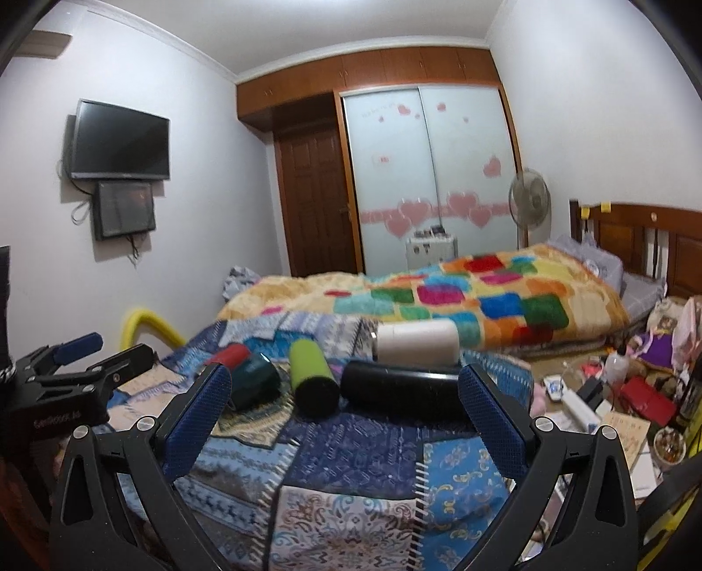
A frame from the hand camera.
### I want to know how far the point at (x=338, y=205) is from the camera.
288.0 centimetres

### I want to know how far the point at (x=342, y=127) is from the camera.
207.1 centimetres

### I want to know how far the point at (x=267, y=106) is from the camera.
212.1 centimetres

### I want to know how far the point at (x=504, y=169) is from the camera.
188.8 centimetres

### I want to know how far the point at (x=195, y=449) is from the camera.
7.2 centimetres

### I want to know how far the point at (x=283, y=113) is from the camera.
234.4 centimetres

